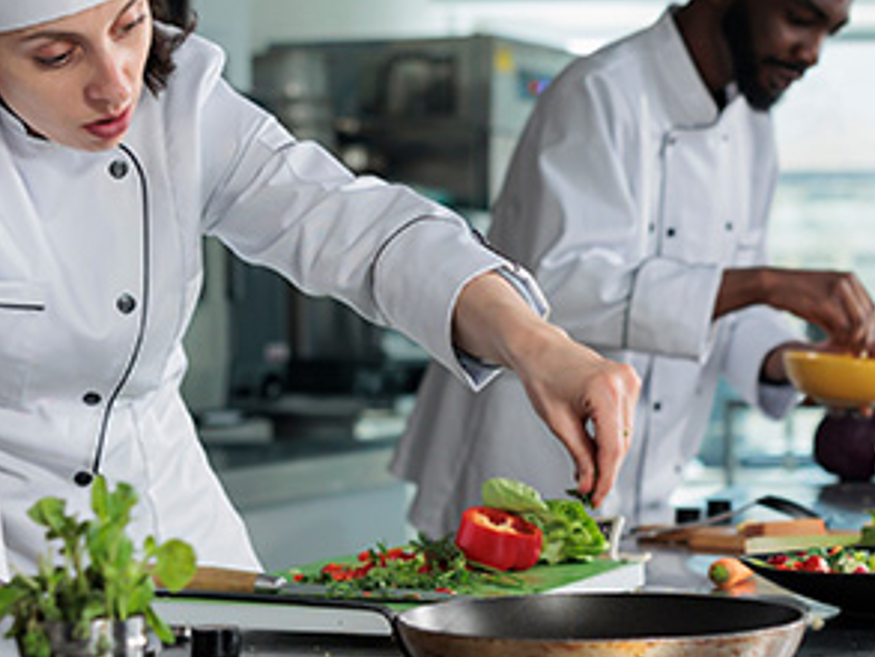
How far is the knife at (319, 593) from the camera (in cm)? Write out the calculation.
Opposite edges: (189, 582), (445, 598)
Actual span across the line of sight ~ 22.3 cm
Span in pixels = sqrt((445 - 189)**2 + (598 - 582)**2) = 256 px
Focal length ~ 2030 px
Depth = focal length * actual span / span in pixels = 2030 * 22.3 / 256 = 176.8 cm
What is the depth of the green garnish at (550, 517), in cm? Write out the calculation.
Opposite edges: (503, 478), (589, 562)
Actual span across the line of sight ~ 12.1 cm
Span in pixels = sqrt((589 - 503)**2 + (562 - 478)**2) = 120 px
Depth = focal length * actual span / span in pixels = 2030 * 12.1 / 120 = 204.7 cm
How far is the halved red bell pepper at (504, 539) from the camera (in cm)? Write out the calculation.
Opposite edges: (455, 539), (542, 539)
Actual span across the line of sight ~ 8.3 cm
Span in pixels = 542 - 455 = 87 px
Depth = focal length * actual span / span in pixels = 2030 * 8.3 / 87 = 193.7 cm
